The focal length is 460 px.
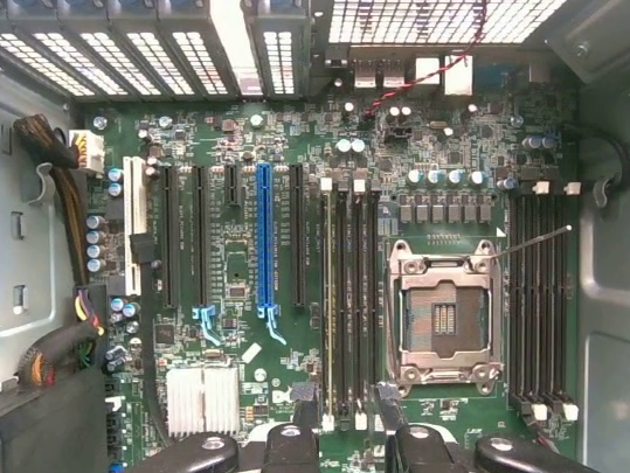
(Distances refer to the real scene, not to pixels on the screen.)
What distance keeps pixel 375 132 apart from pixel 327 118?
3.3cm

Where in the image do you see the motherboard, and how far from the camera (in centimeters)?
(236, 134), 30.3 centimeters

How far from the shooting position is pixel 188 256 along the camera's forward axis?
0.300 metres

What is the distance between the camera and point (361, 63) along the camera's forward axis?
0.289 meters

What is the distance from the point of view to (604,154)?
0.285 m

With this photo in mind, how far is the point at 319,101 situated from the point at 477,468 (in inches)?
9.97

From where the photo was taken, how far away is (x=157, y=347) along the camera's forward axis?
29.8cm

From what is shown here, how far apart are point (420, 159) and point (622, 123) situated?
0.386 ft

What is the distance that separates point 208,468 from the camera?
0.088 metres

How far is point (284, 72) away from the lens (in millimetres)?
256

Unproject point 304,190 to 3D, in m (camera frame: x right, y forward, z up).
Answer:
(-0.007, 0.302, 0.029)

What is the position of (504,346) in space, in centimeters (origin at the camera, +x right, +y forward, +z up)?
(12.7, 30.3, -7.4)

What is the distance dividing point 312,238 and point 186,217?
0.273 ft

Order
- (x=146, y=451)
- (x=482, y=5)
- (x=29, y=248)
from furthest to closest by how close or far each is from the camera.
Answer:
(x=146, y=451) > (x=29, y=248) > (x=482, y=5)

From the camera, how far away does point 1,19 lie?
0.196 metres

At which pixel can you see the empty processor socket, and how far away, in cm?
(442, 317), 30.0 cm

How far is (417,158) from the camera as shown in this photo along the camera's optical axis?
0.305 m

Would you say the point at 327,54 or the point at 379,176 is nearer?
the point at 327,54

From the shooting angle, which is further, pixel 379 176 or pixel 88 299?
pixel 379 176
